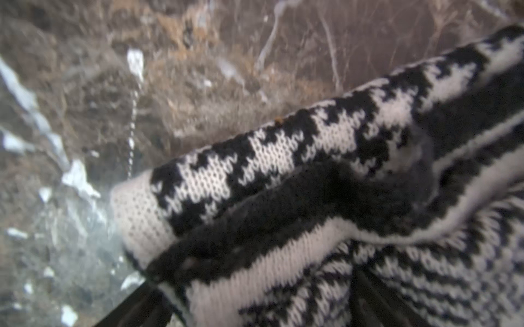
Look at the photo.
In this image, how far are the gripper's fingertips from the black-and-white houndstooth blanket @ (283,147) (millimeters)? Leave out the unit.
64
